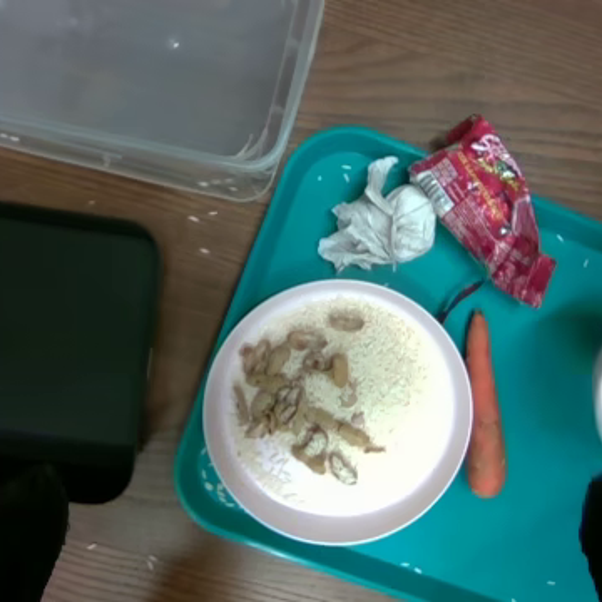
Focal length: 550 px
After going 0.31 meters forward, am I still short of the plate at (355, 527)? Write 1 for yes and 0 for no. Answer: 0
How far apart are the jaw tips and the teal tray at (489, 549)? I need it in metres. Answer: ~0.368 meters
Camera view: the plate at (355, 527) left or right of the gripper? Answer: right
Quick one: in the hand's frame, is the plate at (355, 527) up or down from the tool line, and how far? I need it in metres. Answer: down by 0.242 meters
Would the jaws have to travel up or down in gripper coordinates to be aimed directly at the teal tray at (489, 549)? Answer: down
